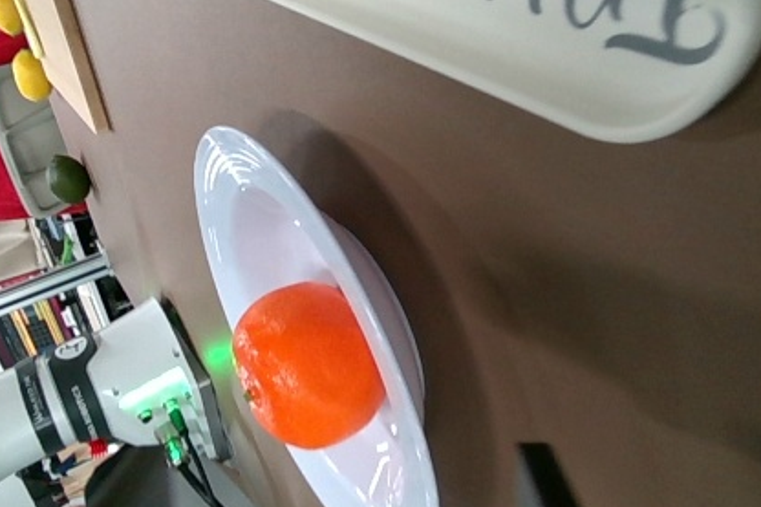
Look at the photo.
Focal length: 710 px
Query: Tell me whether the orange seen at (306, 366) is left or right of the end effector. Answer in JSON.
Result: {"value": "left"}
Query: Tell me whether the plate seen at (269, 240) is left or right of the end effector. Answer in JSON.
Result: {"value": "left"}
Query: 100 mm forward along the gripper axis — would that still leave it short of the plate seen at (269, 240)? Answer in JSON.
Result: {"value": true}
Query: Looking at this wrist-camera photo, should the end effector go up or down to be pointed right at the plate seen at (269, 240)? Answer in JSON.
Result: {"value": "up"}
Query: Advance the TCP 90 mm along its approach direction: would it remain short of the orange seen at (306, 366)? Answer in JSON.
Result: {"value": true}
